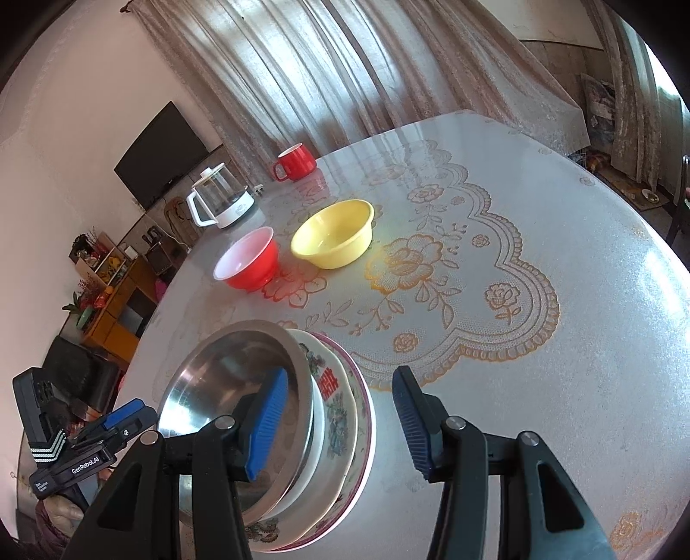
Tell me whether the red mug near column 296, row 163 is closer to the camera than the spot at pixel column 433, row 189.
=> no
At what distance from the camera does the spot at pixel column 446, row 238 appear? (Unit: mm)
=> about 278 millimeters
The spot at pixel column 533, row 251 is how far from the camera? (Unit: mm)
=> about 209 millimeters
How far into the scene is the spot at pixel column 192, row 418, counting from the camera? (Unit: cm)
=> about 20.7 centimeters
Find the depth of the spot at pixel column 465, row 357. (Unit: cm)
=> about 18.6 centimeters
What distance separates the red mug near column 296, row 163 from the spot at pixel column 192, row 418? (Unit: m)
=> about 0.653 meters
